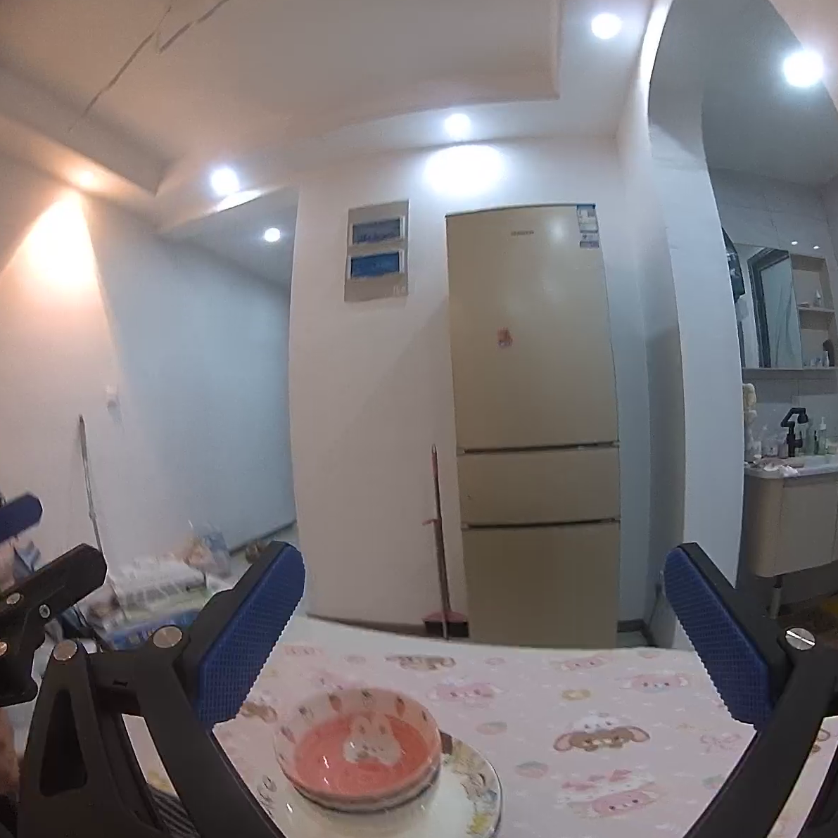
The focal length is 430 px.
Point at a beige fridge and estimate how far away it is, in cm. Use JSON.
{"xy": [530, 326], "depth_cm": 135.8}
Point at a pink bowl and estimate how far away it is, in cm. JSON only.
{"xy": [354, 749], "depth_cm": 26.9}
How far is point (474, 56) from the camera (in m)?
1.395
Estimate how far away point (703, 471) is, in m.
1.366
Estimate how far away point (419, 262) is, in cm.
191.7
